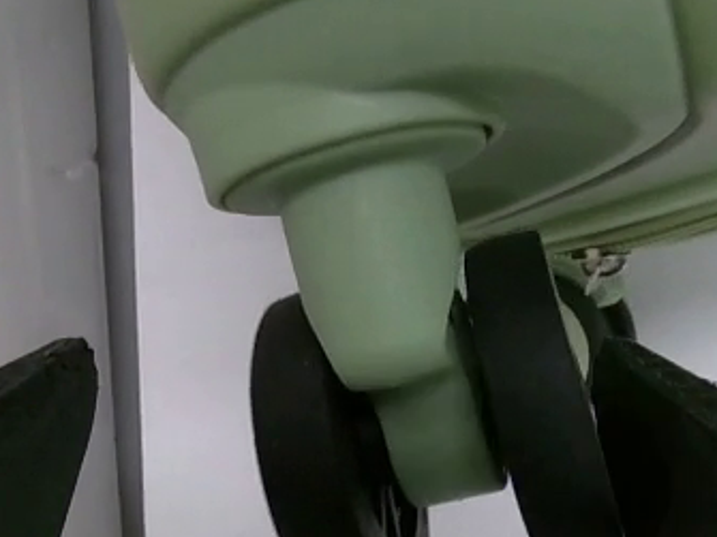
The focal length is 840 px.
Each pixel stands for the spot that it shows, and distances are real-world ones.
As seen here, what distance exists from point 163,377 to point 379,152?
0.32 metres

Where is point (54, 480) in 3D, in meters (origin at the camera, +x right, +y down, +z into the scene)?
(-0.048, 0.033, 0.133)

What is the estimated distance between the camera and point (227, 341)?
0.39 meters

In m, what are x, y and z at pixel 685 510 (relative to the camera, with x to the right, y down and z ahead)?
(0.042, 0.031, 0.107)

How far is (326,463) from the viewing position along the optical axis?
0.362 feet

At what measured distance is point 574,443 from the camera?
0.354 feet

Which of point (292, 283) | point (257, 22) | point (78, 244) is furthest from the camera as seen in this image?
point (78, 244)

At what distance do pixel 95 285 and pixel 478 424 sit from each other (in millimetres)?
391

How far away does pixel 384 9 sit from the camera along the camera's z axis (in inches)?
3.80

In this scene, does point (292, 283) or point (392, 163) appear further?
point (292, 283)

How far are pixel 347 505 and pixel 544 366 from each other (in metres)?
0.03

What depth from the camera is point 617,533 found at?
0.360 ft

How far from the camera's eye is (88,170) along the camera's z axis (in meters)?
0.47

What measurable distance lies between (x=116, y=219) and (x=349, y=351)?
1.271ft

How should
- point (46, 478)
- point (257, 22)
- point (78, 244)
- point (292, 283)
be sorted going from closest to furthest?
1. point (257, 22)
2. point (46, 478)
3. point (292, 283)
4. point (78, 244)

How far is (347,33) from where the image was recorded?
0.10 metres

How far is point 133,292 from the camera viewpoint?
41.6cm

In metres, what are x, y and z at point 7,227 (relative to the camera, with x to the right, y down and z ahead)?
(-0.180, -0.022, 0.429)

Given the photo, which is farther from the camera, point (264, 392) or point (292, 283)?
point (292, 283)

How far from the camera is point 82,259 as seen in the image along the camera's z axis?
46.6 cm

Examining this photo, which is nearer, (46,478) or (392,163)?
(392,163)

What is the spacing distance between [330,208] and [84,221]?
0.39 meters

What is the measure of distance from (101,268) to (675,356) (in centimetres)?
31.3
